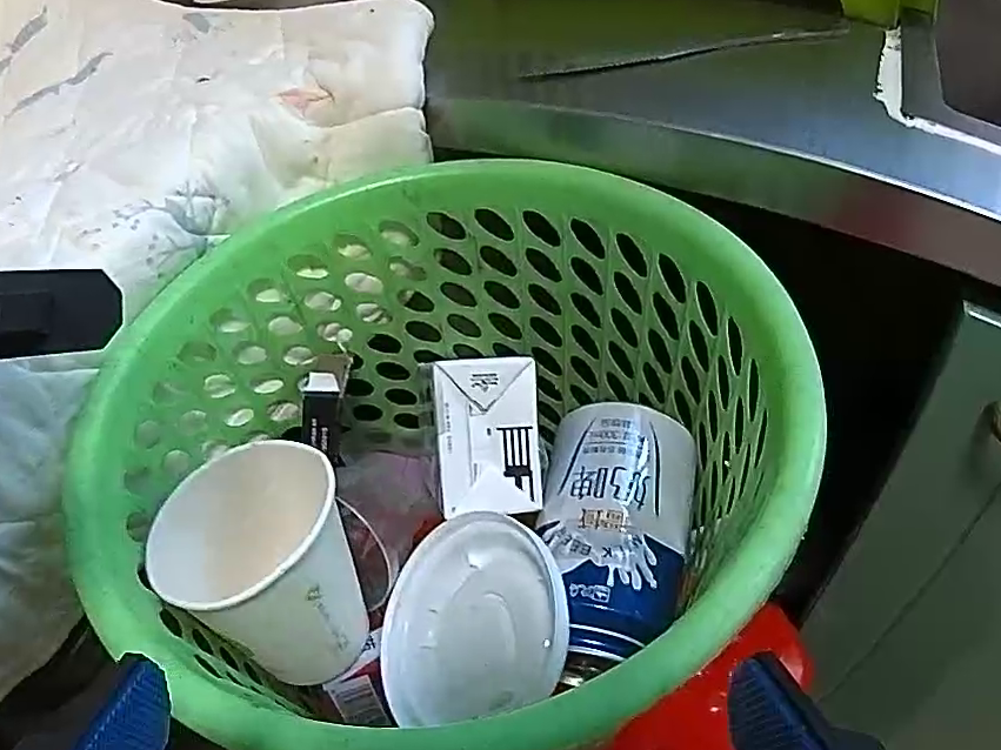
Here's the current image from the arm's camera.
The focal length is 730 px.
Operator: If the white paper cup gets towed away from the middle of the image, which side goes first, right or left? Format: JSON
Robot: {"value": "left"}
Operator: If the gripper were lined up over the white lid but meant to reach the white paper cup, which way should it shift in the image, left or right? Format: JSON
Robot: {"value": "left"}
